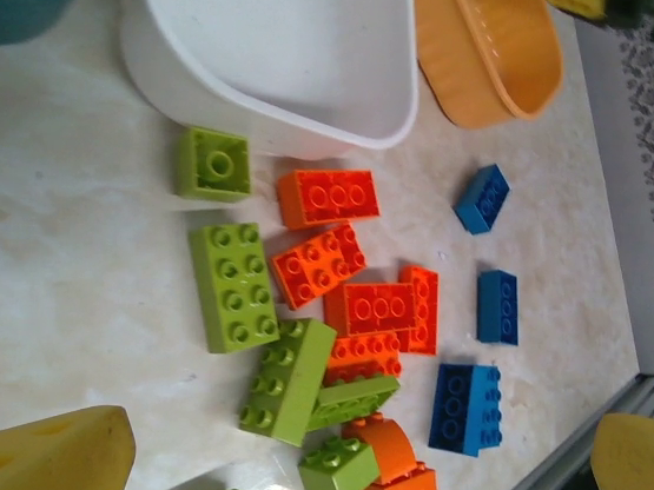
Annotating this image, I draw a line starting at the gripper and ending at the lime green lego located at (228,251). Does it head right or left?
(A) left (B) right
A
If a vertical line is drawn on the image halfway between the lime green brick located at (215,163) and the small green brick located at (337,471), is the small green brick located at (337,471) to its left or right?
(A) right (B) left
A
Suppose the right side of the image were blacked out. Would the lime green brick located at (215,163) be hidden?
(A) no (B) yes
A
Cropping steadily from the right border, which object starts losing pixels first: the small green brick located at (337,471) or the lime green lego located at (228,251)?
(A) the small green brick (B) the lime green lego
A
